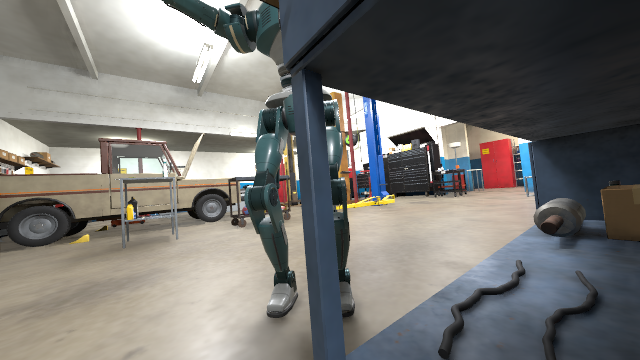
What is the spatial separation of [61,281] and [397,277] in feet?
7.339

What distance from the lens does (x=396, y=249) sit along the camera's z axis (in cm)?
166.5

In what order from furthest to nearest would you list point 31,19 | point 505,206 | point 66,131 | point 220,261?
point 66,131, point 31,19, point 505,206, point 220,261

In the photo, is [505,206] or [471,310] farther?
[505,206]

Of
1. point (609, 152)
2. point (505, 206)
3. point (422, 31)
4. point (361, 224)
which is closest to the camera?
point (422, 31)

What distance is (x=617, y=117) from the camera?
945mm

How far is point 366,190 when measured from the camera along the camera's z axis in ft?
33.009

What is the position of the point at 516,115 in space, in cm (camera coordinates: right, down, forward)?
(67.0, -22.0, 77.5)

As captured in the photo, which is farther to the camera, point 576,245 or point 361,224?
point 361,224

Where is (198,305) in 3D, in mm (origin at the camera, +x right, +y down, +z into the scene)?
(-556, 574, 1040)

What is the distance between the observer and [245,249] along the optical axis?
2069 mm

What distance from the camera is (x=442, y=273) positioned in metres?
1.167

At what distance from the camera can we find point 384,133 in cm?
918.4

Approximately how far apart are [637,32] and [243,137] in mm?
9839

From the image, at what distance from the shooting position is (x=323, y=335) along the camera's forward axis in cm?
34.6

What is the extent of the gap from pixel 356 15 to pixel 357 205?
4.815 metres

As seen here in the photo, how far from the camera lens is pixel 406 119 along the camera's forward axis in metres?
8.386

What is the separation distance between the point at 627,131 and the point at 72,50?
906.3 centimetres

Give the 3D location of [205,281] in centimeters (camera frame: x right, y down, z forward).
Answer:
(-67.5, 59.8, 134.0)

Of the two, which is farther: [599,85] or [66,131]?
[66,131]

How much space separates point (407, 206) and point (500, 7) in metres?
4.739

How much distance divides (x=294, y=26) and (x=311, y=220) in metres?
0.305

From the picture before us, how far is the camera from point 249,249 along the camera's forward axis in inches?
80.94
